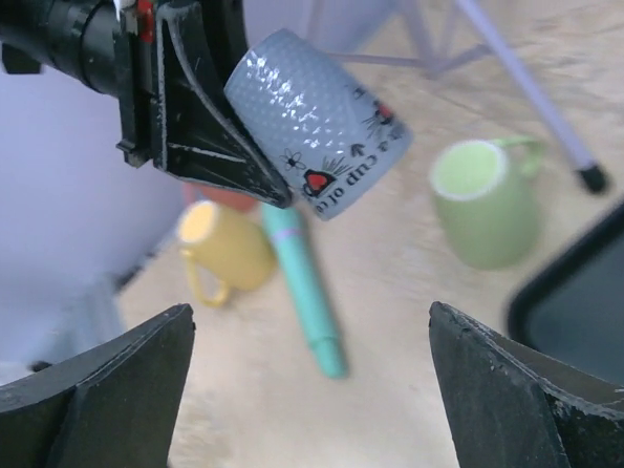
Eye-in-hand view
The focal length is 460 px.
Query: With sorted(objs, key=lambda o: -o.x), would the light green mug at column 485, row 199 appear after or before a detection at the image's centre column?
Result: Before.
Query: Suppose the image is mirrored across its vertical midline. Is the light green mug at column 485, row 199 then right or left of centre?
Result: Left.
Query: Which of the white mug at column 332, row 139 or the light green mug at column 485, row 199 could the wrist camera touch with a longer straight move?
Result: The light green mug.
